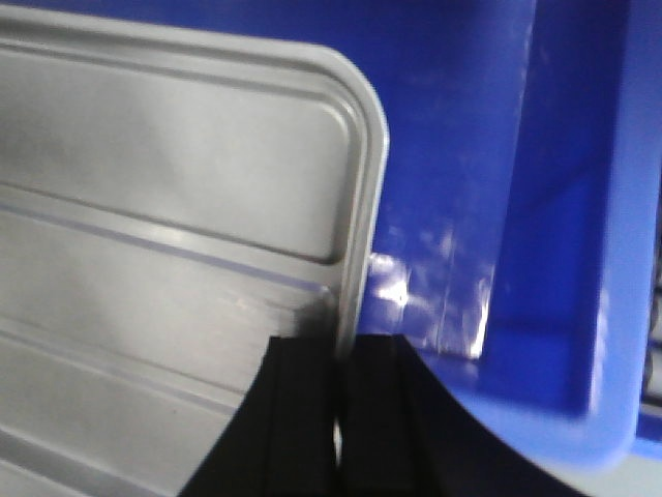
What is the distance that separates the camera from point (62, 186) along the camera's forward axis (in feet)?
0.486

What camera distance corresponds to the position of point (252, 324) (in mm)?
132

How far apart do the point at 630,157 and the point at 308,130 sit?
0.125m

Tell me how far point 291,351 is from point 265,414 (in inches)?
0.78

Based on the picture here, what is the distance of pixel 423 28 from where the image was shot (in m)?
0.380

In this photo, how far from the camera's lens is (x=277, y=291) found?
12.9 cm

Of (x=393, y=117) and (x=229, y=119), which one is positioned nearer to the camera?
(x=229, y=119)

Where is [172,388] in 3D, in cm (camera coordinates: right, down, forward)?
(-4.3, 4.3, 14.1)

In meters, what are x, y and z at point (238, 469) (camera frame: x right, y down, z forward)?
(-0.013, 0.032, 0.070)

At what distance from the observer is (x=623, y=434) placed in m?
0.159

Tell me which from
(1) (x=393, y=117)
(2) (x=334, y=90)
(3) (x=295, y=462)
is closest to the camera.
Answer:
(3) (x=295, y=462)

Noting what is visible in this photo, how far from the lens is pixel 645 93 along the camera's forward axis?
191mm

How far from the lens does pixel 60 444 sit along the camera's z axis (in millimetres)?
153

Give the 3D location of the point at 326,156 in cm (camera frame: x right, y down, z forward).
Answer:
(-0.1, -1.8, 12.5)

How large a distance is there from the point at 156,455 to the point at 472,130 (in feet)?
0.980

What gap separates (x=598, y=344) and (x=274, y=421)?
0.416ft

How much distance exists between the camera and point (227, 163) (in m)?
0.134

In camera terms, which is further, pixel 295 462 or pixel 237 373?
pixel 237 373

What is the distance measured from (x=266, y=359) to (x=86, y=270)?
7.3cm

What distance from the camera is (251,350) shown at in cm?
13.2

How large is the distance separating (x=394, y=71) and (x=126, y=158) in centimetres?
27.7

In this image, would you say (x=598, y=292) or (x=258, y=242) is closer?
(x=258, y=242)

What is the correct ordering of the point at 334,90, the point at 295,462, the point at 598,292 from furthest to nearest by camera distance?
1. the point at 598,292
2. the point at 334,90
3. the point at 295,462
